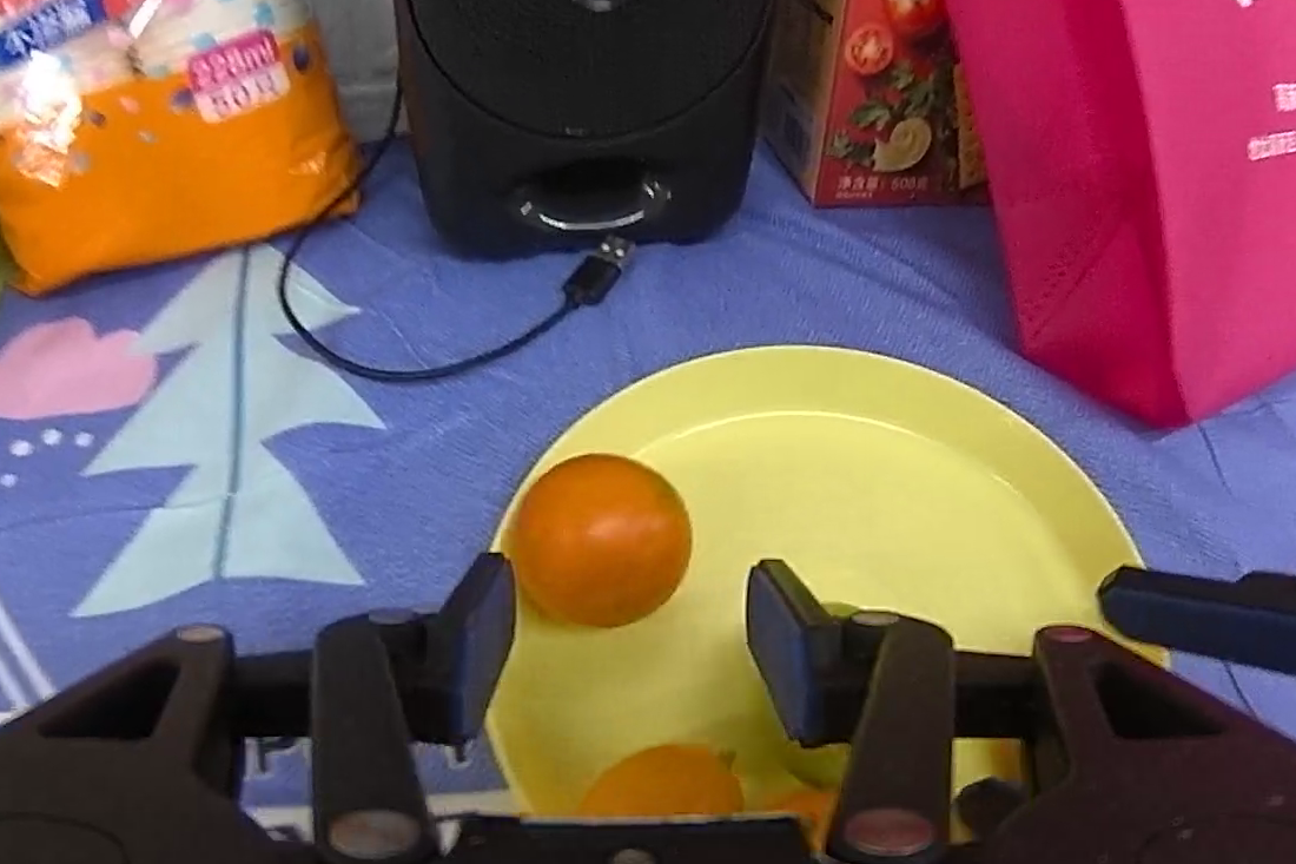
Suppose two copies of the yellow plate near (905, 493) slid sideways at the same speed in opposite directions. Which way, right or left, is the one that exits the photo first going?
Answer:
right
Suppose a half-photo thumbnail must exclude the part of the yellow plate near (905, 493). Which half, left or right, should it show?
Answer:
left
